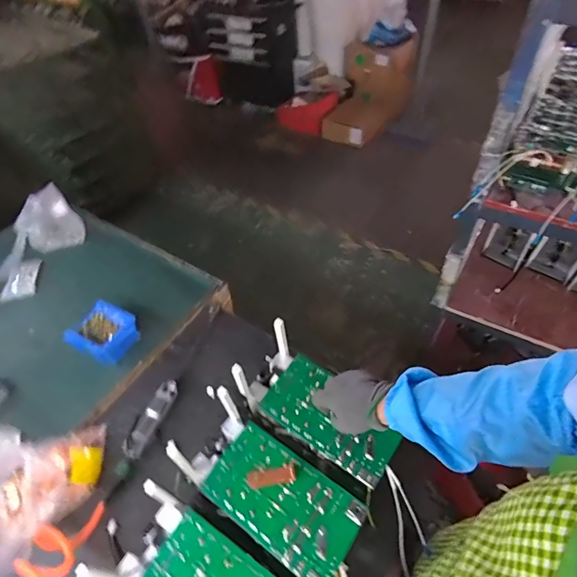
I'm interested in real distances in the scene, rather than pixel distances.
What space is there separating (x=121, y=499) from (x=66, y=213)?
849 millimetres

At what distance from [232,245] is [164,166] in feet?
2.576

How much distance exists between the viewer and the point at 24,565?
0.567 m

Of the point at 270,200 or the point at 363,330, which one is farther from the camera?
the point at 270,200

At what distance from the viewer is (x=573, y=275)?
3.855 feet

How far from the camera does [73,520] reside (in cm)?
65.8

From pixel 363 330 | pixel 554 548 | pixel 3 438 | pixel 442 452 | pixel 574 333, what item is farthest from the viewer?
pixel 363 330

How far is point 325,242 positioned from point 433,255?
63.8 centimetres

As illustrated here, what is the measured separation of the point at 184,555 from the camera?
535mm

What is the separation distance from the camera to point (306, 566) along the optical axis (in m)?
0.515

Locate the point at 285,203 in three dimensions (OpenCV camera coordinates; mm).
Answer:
(-19, -537, 2438)

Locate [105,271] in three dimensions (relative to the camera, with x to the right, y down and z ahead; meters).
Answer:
(-0.556, -0.053, 1.180)

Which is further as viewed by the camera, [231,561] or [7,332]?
[7,332]

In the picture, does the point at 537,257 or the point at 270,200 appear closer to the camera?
the point at 537,257

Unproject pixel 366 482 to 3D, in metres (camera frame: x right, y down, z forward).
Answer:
(0.116, 0.289, 0.577)

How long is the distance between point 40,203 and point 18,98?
4.019 feet

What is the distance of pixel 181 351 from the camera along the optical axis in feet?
2.963

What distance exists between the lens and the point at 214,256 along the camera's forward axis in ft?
7.102

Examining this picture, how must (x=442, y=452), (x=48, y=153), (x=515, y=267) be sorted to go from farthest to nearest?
1. (x=48, y=153)
2. (x=515, y=267)
3. (x=442, y=452)

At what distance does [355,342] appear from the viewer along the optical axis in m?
1.875

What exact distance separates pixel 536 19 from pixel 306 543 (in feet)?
2.903

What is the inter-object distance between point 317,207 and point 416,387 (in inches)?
77.03

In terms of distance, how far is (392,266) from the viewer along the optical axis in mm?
2013
